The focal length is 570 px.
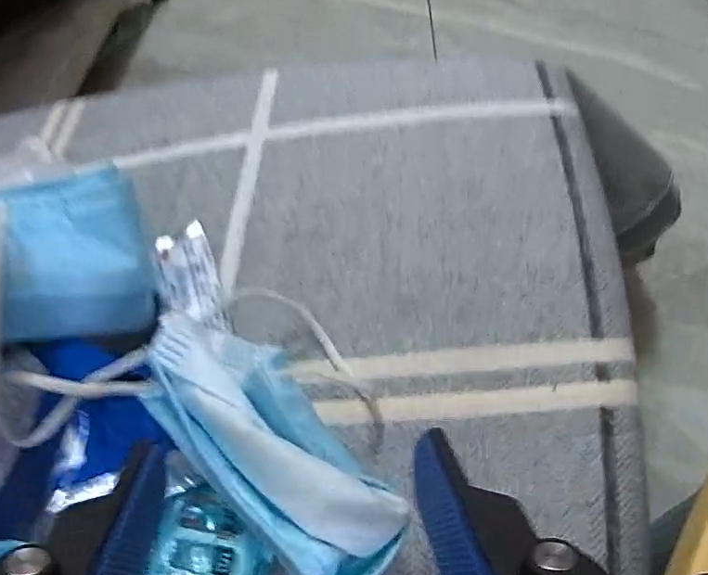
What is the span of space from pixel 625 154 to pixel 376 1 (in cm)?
53.8

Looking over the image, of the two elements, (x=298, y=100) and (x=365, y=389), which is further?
(x=298, y=100)

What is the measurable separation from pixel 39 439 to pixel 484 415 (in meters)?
0.139

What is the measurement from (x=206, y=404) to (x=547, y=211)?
0.147 metres

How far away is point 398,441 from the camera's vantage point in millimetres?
174

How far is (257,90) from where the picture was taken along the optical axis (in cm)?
27.4

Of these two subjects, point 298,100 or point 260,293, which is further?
point 298,100

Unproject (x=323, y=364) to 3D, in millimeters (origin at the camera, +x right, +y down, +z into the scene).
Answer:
(-10, 26, 192)

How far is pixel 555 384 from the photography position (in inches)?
6.92

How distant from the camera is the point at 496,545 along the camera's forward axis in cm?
8.3

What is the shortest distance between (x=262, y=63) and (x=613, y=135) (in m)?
0.495

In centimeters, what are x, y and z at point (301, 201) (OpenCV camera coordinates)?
(-2.1, -3.5, 23.1)

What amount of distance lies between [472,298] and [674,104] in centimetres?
53.3

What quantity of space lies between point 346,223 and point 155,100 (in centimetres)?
14.2

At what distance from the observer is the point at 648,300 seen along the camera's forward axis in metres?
0.444

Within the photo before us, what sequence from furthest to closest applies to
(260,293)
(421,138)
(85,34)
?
(85,34), (421,138), (260,293)

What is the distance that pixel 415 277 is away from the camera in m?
0.205

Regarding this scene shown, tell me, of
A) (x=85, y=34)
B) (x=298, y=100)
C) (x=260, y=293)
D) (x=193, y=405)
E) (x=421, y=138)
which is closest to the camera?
(x=193, y=405)

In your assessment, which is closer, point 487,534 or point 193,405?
point 487,534

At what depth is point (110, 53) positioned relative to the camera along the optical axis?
742 mm

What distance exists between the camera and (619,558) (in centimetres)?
14.3

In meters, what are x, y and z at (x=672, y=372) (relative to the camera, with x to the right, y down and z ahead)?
(0.260, 0.065, 0.409)

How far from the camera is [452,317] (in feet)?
0.637
